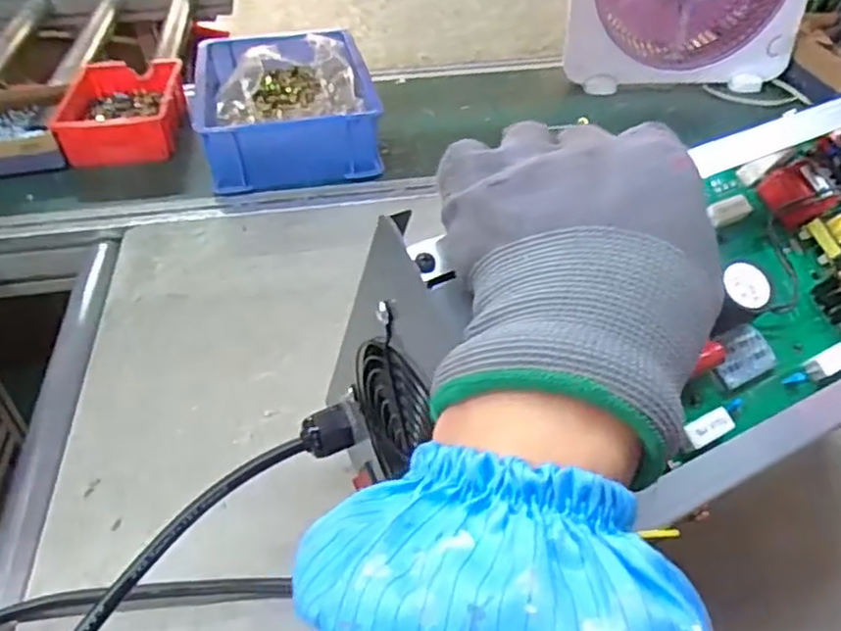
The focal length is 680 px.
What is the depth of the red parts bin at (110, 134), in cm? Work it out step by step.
Opposite edges: (53, 114), (185, 113)
Physical span ≈ 17.7 cm
Span in pixels = √((185 - 53)² + (114 - 113)²) = 132 px
Distance from the camera = focal length · physical span / span in pixels = 680 · 17.7 / 132 = 91.2 cm
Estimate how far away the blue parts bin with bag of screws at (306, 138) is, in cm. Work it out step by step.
Opposite edges: (189, 111), (383, 111)
Physical span ≈ 24.9 cm
Span in pixels = 383 - 189 = 194 px
Distance from the camera = focal length · physical span / span in pixels = 680 · 24.9 / 194 = 87.3 cm
